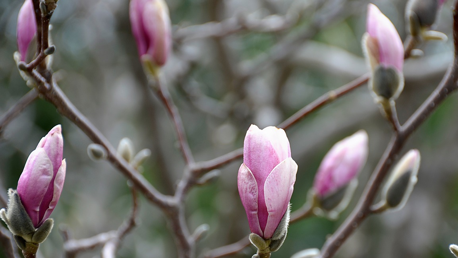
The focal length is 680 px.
estimated 3D distance, the pink petal at pixel (279, 193) to the magnolia bud at pixel (384, 55) = 146 mm
estimated 3D distance, the surface at (397, 200) to the surface at (264, 169) = 149 mm
estimated 3D distance, the surface at (283, 160) to the surface at (28, 52) = 187 mm
estimated depth of the pink petal at pixel (279, 193) = 339 mm
measured depth of the magnolia bud at pixel (384, 55) = 434 mm
range to the surface at (397, 200) = 455 mm
